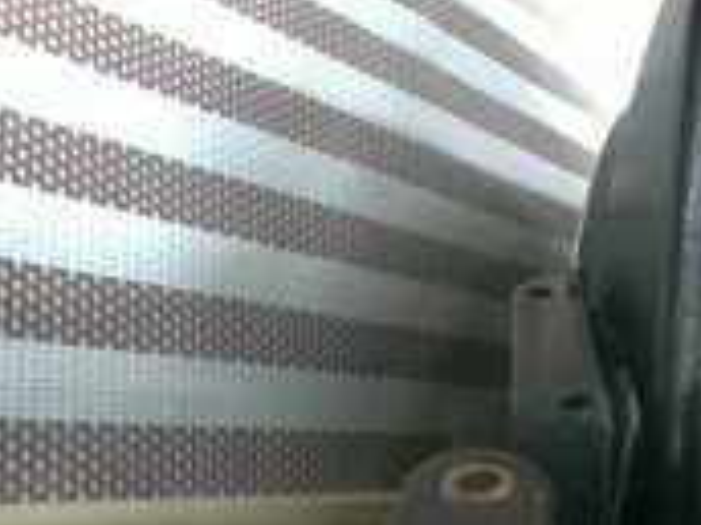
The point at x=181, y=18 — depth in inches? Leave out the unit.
6.6
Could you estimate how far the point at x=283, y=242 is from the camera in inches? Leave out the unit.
6.8
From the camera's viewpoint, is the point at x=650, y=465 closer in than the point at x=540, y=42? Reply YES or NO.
YES.
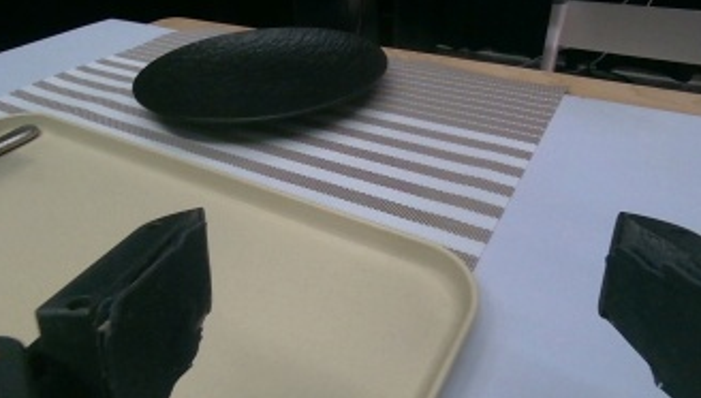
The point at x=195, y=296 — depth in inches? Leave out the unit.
3.2
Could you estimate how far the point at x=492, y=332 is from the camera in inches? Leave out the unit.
7.5
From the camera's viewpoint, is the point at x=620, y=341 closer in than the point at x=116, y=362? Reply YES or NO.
NO.
